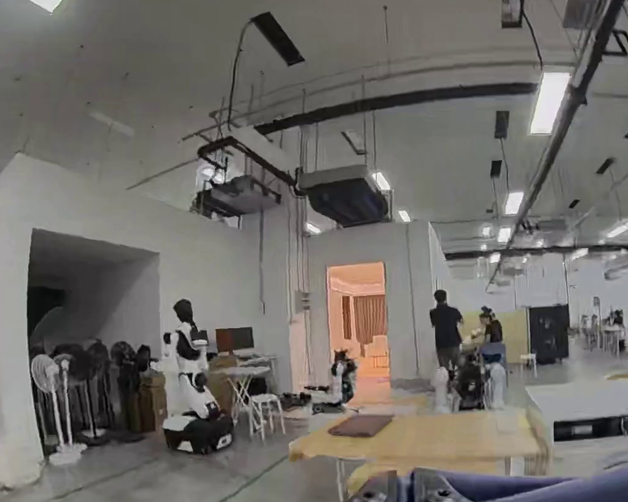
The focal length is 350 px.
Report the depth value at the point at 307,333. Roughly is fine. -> 6.35 m
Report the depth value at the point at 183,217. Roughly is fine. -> 5.21 m
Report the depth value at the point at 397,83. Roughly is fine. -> 5.36 m
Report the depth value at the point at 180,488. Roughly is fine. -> 2.19 m
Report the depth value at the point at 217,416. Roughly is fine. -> 3.19 m
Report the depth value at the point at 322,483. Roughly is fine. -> 2.24 m
